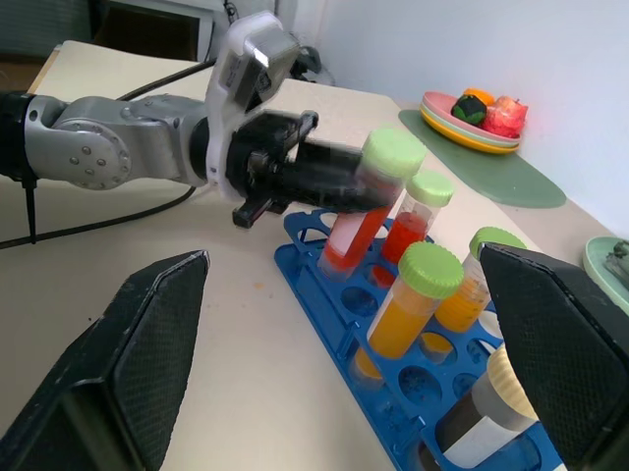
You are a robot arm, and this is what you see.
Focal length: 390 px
measured depth of the spot at pixel [230, 175] (millimetres):
251
depth at the spot at pixel [583, 411] (millimetres):
64
spatial distance the spot at pixel [457, 428] to the spot at pixel [445, 415] (millimetres):
12
the spot at pixel [583, 411] → the spot at pixel [444, 419] length (millimetres):
159
nearest to cam (the spot at pixel [586, 233]|the spot at pixel [444, 419]):
spot at pixel [444, 419]
farther target (the spot at pixel [445, 415], the spot at pixel [502, 142]):
spot at pixel [502, 142]
sensor-to-spot at pixel [457, 428] distance (millimetres):
194
